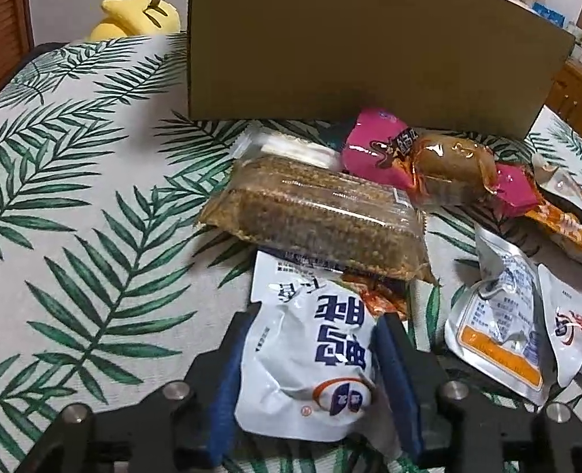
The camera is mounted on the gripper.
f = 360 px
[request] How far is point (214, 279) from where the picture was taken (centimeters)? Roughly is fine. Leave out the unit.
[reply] 14
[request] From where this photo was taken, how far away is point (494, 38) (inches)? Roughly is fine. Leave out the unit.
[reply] 8
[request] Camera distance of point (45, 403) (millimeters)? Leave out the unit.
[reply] 94
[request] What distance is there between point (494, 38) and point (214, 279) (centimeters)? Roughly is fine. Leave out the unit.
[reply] 24
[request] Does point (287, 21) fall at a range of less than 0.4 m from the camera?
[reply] Yes.
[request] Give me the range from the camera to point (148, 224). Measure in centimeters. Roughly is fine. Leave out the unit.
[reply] 16
